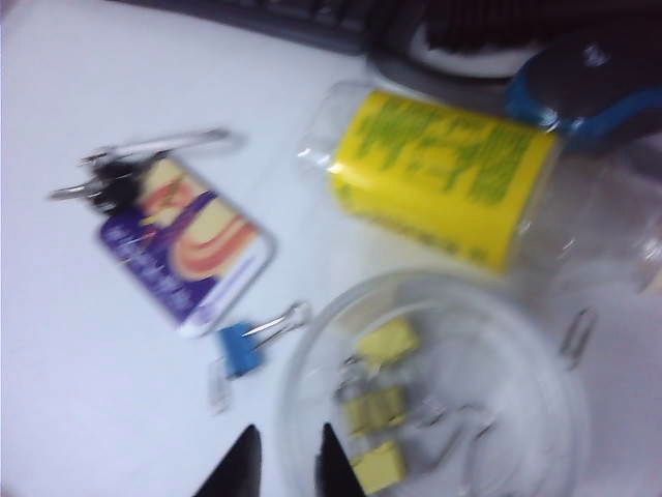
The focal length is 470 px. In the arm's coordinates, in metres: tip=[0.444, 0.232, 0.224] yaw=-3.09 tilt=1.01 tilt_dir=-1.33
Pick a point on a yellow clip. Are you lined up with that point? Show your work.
Yellow clip: at (385, 346)
Where the gripper would land if lowered vertically: (398, 450)
Offset right in the picture: about -0.004 m
Offset up in the picture: about 0.044 m
Picture right, in the arm's axes = (cos(yaw), sin(yaw)) = (cos(-3.09), sin(-3.09)) = (-0.999, -0.052)
Picture up, in the arm's axes = (-sin(yaw), cos(yaw)) = (0.052, -0.999)
Move = offset right * picture right + offset up * picture up = -0.004 * (-0.999, -0.052) + 0.044 * (0.052, -0.999) = (0.006, -0.044) m
Goal = tip + move = (0.444, 0.232) + (0.006, -0.044) = (0.450, 0.188) m
Length of the move = sqrt(0.006^2 + (-0.044)^2) = 0.044 m
Lined up (within 0.02 m)? 0.044 >= 0.02, so no
